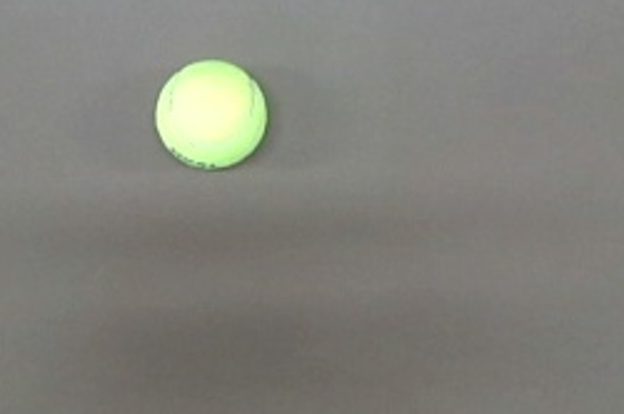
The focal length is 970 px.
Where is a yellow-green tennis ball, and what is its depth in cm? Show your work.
Position in the image: (208, 108)
Edge pixels: (156, 114), (265, 114)
Size in pixels = 265 - 156 = 109 px
True size ≈ 6.6 cm
Distance from the camera = focal length × true size / size in pixels = 970 × 6.6 / 109 = 58.7 cm
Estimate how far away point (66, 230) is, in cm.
63.0
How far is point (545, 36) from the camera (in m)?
0.618
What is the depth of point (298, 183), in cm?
62.8
